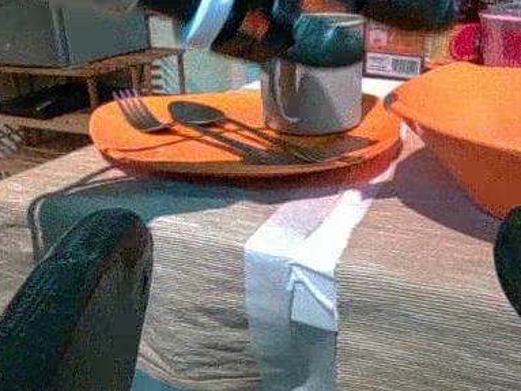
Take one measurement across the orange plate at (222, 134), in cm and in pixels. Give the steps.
Actual size ~ 21.0 cm
Endpoints: (90, 132), (397, 137)
Size in the image = sqrt((397 - 90)**2 + (137 - 132)**2) = 307 px
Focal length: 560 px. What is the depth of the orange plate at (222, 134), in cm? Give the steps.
Depth = focal length * actual size / size in the image = 560 * 21.0 / 307 = 38.3 cm
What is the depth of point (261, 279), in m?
0.257
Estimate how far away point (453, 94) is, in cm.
35.5
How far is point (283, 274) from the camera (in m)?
0.251
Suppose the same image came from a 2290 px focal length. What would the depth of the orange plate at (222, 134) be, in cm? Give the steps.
Depth = focal length * actual size / size in the image = 2290 * 21.0 / 307 = 156.6 cm
